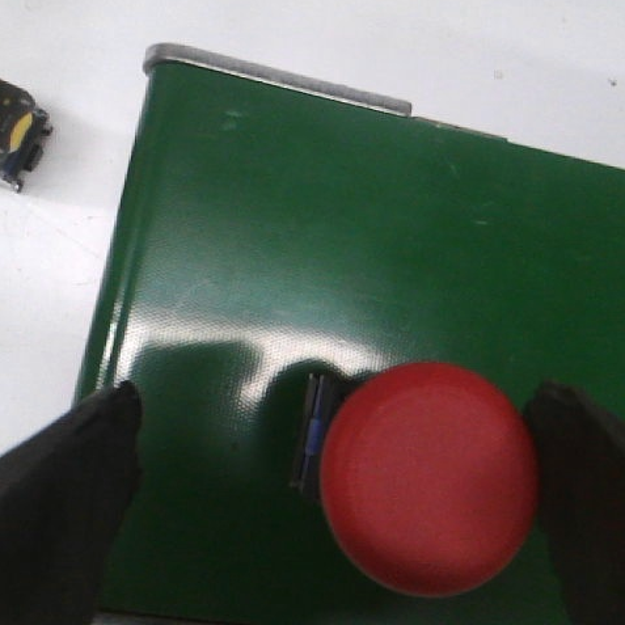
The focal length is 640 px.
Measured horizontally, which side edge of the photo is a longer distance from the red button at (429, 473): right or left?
left
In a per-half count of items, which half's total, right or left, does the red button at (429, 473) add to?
right
